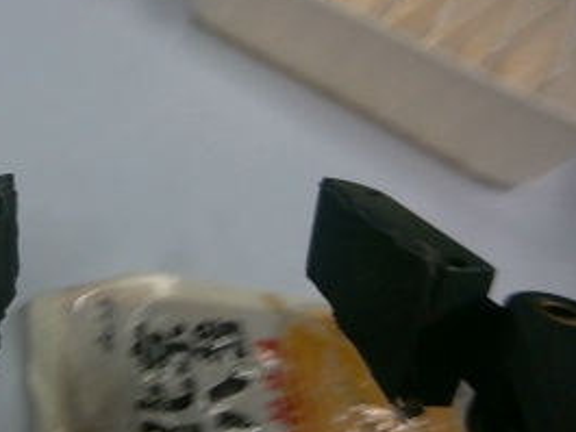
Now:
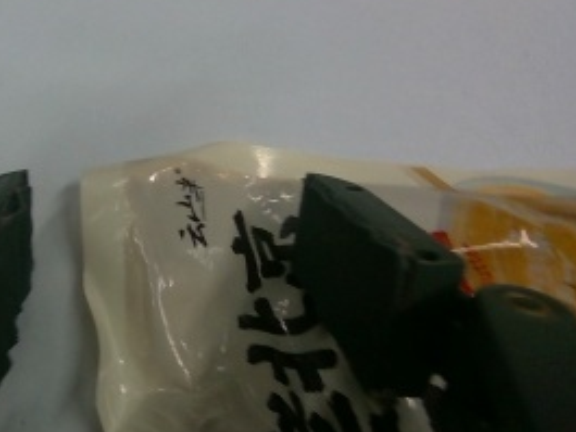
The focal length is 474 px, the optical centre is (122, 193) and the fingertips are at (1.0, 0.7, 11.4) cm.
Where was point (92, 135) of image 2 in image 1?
[41, 267]
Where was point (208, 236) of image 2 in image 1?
[117, 342]
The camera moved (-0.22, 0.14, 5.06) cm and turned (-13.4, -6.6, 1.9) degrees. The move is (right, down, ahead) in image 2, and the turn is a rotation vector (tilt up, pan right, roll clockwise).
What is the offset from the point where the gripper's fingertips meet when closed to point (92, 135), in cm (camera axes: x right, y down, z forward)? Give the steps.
In image 1: (41, 267)
Lens distortion: small
With the camera's turn undone = (41, 267) rotated by (13.4, 6.6, -1.9) degrees = (98, 157)
Shift in y = 157 − 135 = 22 px
Pixels from centre = 157 − 193 = -36 px
Depth = (focal length × move down − pixels from centre × move ahead) ÷ shift = (474 × 0.14 − (-36) × 5.06) ÷ 22 = (66.36 − (-182.16)) ÷ 22 = 248.52 ÷ 22 = 11.3 cm
Right of the camera = (x − centre x) × depth ÷ focal length = (92 − 122) × 11.3 ÷ 474 = -0.7 cm
Down from the camera = (y − centre y) × depth ÷ focal length = (135 − 193) × 11.3 ÷ 474 = -1.4 cm
Offset = (right, down, depth) − fingertips = (-0.7, -1.4, 11.3) − (1.0, 0.7, 11.4) = (-1.7, -2.1, -0.1) cm
Is that point where the fingertips would close? no
